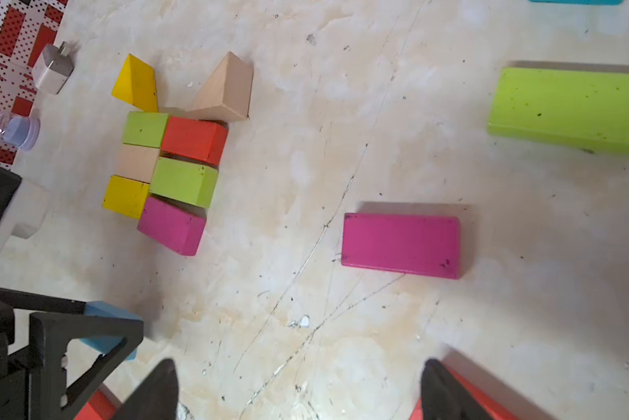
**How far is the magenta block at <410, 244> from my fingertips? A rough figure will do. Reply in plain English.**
Around 106 millimetres to the magenta block at <410, 244>.

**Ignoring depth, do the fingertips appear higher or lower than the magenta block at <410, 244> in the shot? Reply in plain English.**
The fingertips are lower in the shot.

